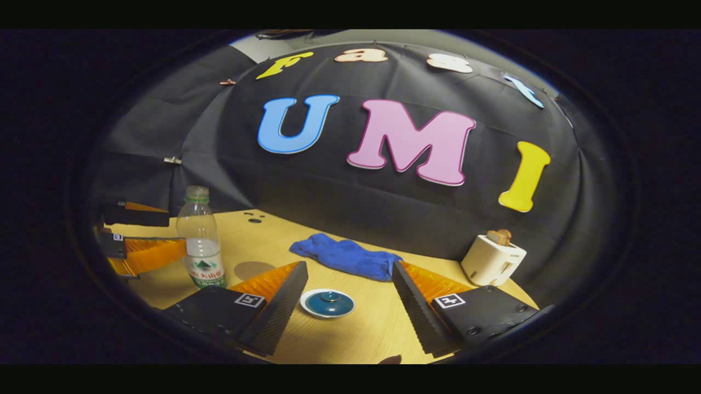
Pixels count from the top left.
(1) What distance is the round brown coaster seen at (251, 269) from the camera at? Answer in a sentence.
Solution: I'd estimate 0.314 meters.
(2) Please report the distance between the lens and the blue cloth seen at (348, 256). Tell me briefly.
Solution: Approximately 0.483 meters.
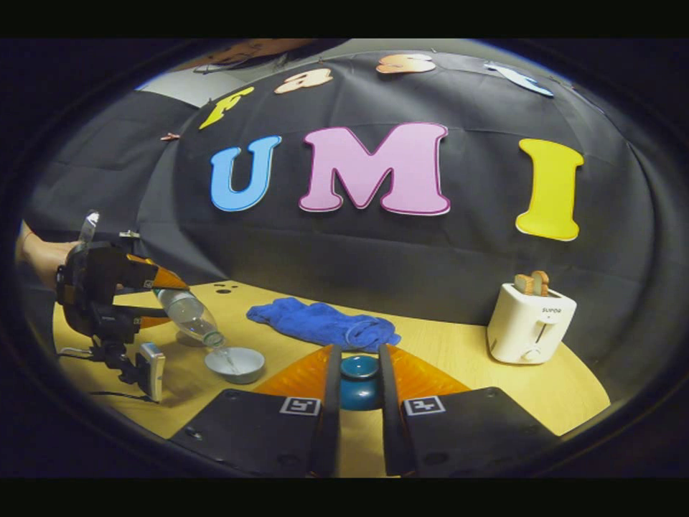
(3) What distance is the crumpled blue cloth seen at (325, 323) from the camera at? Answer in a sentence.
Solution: I'd estimate 0.473 meters.
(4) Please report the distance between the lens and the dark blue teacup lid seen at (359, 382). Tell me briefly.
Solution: Approximately 0.101 meters.
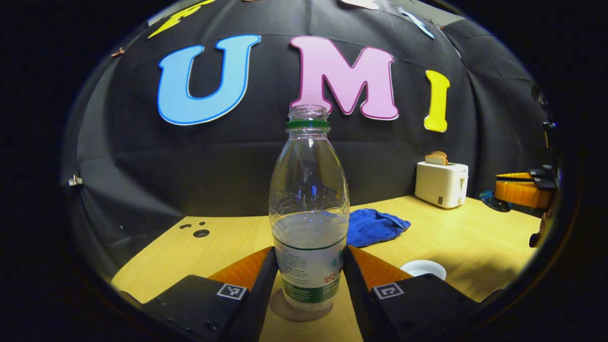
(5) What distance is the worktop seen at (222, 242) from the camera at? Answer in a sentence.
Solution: I'd estimate 0.354 meters.
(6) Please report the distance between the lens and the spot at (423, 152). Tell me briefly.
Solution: Approximately 0.528 meters.
